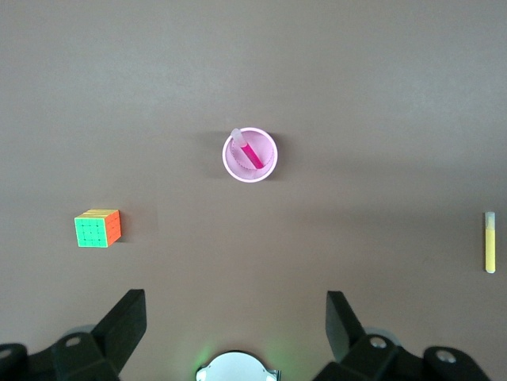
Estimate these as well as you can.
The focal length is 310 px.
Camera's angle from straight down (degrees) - 13 degrees
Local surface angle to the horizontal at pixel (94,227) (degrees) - 1 degree
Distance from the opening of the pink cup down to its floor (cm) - 9.0 centimeters
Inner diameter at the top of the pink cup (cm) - 8.2 centimeters
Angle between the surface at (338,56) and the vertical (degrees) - 90 degrees
